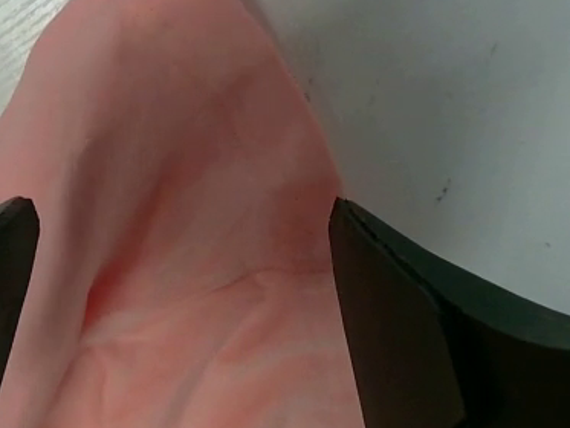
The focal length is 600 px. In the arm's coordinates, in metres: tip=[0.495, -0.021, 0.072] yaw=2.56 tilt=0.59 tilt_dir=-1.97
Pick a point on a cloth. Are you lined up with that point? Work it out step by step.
Cloth: at (179, 375)
Spot straight below the gripper: (207, 153)
Gap right in the image ≈ -0.011 m
Gap up in the image ≈ -0.094 m
Image right, in the arm's axes = (cos(yaw), sin(yaw)) = (cos(2.56), sin(2.56)) = (-0.836, 0.549)
Image up, in the arm's axes = (-sin(yaw), cos(yaw)) = (-0.549, -0.836)
Move = gap right × image right + gap up × image up = -0.011 × (-0.836, 0.549) + (-0.094) × (-0.549, -0.836) = (0.061, 0.073) m
New position = tip + move = (0.495, -0.021) + (0.061, 0.073) = (0.556, 0.052) m
Distance to move = √(0.061² + 0.073²) = 0.095 m
Lined up (within 0.02 m)? 0.095 ≥ 0.02, so no
